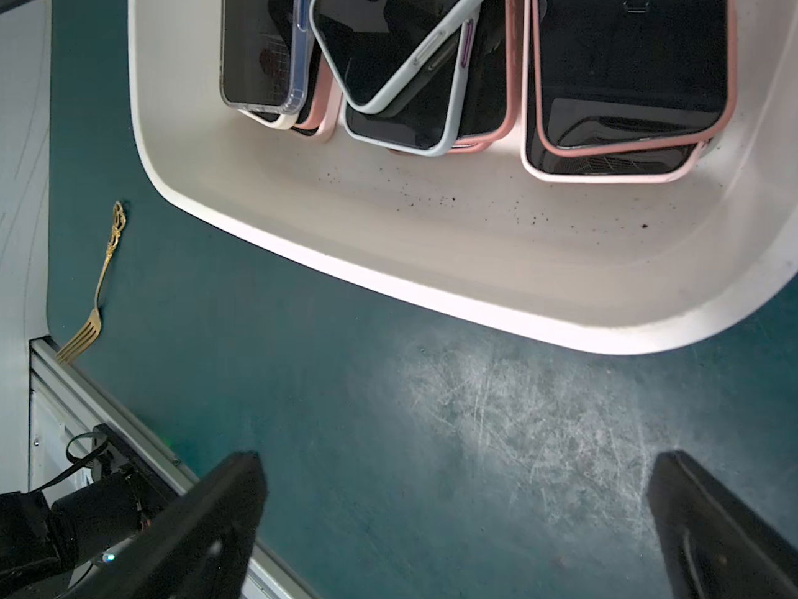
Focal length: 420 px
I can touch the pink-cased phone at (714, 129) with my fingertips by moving 10 cm to the right, 5 cm up and 10 cm forward.
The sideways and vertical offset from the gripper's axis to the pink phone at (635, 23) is 7 cm to the right and 9 cm up.
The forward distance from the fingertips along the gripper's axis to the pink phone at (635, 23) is 12 cm.
